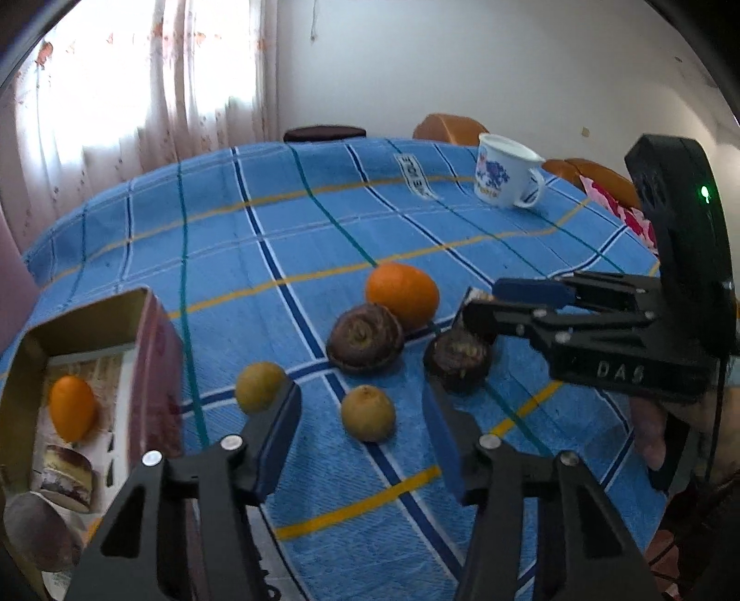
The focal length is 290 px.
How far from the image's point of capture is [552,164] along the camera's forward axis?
70.91 inches

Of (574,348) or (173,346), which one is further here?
(173,346)

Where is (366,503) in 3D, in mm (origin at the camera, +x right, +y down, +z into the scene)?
(2, 83, 105)

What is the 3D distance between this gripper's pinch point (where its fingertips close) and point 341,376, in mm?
25

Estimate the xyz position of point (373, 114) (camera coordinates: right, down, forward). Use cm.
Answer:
(10.1, -167.9, 191.8)

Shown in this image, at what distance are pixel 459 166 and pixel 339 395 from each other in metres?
0.414

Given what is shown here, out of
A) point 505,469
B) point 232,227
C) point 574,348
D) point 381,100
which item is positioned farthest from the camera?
point 381,100

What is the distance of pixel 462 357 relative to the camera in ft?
0.455

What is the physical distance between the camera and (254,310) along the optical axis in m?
0.183

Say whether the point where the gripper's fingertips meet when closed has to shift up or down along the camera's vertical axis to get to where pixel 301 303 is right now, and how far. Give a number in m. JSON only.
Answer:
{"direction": "up", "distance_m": 0.044}

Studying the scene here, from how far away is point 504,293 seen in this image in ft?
0.567

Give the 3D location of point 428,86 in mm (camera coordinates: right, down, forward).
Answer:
(542, -1868, 1685)

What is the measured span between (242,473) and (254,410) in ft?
0.208

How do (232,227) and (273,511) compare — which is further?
(232,227)

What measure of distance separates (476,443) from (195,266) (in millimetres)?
245

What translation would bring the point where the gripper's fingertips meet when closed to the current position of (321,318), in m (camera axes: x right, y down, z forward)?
(-0.025, -0.033, 0.051)

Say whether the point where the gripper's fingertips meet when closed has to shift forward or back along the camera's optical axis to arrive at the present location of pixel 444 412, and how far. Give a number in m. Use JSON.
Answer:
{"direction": "back", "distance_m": 0.042}

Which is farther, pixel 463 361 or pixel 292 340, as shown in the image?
pixel 292 340

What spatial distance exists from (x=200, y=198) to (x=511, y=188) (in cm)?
41.3

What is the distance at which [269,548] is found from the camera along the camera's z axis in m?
0.085

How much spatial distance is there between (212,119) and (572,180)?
2.688 m

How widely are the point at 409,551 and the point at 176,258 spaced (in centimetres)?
28.6

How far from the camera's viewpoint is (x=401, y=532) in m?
0.095

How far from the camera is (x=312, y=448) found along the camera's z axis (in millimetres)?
123

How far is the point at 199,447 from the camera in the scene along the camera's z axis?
4.53 inches

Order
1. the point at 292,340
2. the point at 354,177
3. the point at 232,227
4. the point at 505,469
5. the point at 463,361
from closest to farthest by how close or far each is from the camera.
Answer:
the point at 505,469, the point at 463,361, the point at 292,340, the point at 232,227, the point at 354,177

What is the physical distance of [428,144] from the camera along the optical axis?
385mm
